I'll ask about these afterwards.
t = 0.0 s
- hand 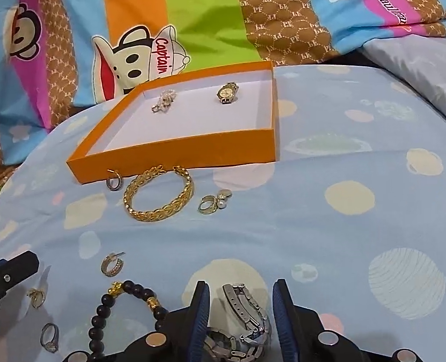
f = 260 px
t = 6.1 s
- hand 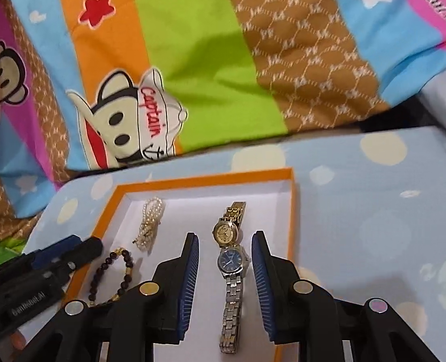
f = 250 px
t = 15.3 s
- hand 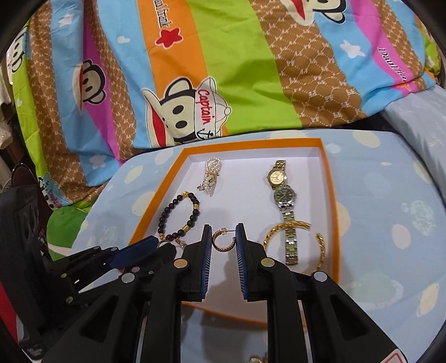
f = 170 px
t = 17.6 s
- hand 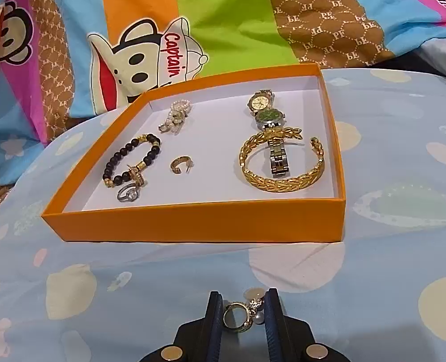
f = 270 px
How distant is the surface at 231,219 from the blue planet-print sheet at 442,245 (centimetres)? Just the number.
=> 11.4
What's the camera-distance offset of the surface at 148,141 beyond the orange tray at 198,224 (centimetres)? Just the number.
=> 13.3
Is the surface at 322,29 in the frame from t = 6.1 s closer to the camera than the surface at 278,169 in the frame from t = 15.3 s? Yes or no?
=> no
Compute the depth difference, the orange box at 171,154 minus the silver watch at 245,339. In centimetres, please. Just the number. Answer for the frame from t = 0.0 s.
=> 11.0
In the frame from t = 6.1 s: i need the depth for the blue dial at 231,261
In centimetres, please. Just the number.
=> 19.6
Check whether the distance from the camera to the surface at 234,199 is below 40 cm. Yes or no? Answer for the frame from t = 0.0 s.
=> yes
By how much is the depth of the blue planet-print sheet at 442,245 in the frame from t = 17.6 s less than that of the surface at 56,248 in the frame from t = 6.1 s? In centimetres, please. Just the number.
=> 8.7
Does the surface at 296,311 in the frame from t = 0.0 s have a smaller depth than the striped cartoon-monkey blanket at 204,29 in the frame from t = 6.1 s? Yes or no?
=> yes
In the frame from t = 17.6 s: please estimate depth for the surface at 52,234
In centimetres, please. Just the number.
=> 21.3
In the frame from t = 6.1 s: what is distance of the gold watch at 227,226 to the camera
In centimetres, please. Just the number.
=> 21.4
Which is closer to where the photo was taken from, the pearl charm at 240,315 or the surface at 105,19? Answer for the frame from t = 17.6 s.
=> pearl charm at 240,315
